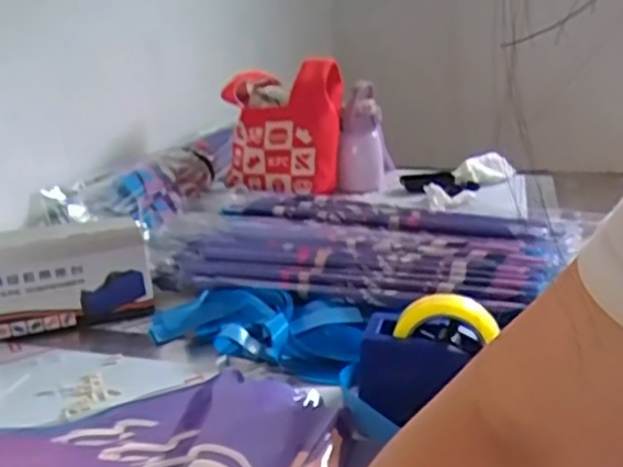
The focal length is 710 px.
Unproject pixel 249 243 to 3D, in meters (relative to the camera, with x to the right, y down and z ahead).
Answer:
(-0.092, 0.015, 1.065)

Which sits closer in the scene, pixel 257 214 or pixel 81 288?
pixel 81 288

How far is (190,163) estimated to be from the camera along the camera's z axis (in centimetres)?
146.4

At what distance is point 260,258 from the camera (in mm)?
1022

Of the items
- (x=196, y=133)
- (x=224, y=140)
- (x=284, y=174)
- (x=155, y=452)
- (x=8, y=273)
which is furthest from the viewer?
(x=196, y=133)

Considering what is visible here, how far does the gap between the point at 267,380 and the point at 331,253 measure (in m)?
0.253

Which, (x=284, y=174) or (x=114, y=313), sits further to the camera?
(x=284, y=174)

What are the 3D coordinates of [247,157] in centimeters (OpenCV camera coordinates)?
(-13.8, -16.4, 153.6)

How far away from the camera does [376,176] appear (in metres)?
1.611

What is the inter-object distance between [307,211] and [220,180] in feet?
1.434

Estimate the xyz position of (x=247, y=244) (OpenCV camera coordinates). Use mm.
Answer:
(-95, 16, 1061)

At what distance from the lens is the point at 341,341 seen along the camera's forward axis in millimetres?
892

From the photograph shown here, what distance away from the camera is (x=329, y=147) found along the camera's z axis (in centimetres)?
151.1

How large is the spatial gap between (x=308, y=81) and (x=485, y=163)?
0.435 metres

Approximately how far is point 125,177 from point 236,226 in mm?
305

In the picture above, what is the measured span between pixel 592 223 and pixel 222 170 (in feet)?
2.853

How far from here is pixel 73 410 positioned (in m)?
0.801

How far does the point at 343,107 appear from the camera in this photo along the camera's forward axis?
1553 millimetres

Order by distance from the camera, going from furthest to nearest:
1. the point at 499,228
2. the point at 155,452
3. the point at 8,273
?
the point at 499,228 → the point at 8,273 → the point at 155,452

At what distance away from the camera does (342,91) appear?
1556 millimetres

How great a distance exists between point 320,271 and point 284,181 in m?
0.535

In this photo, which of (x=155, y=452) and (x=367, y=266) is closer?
(x=155, y=452)

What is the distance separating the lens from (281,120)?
1458 millimetres
